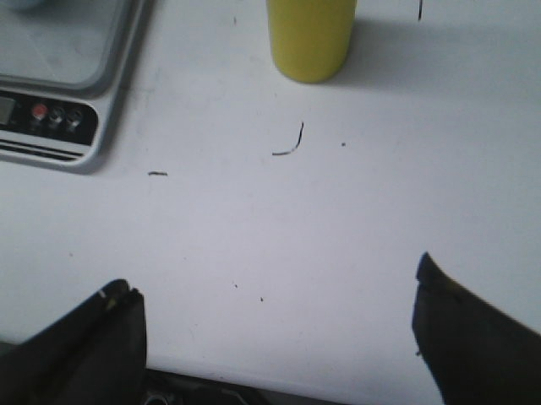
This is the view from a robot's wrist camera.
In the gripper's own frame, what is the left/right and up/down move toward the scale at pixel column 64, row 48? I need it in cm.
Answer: 16.2 centimeters to the left, 6.2 centimeters up
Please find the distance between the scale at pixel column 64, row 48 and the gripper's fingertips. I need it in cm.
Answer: 30.0 centimeters
